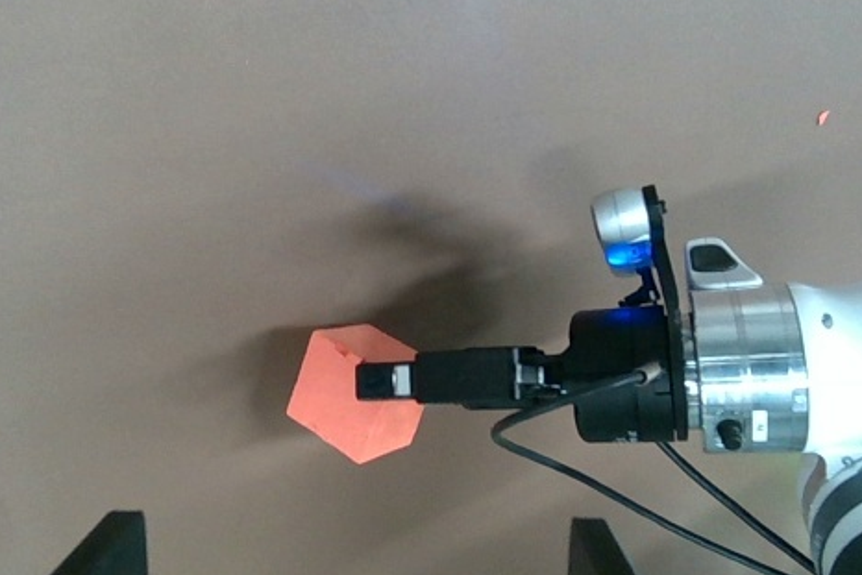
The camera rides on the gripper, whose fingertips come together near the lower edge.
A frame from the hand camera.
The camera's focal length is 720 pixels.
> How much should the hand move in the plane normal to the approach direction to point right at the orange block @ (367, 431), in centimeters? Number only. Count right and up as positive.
[-1.1, -4.4]
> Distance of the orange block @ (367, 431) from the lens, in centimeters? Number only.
41.7
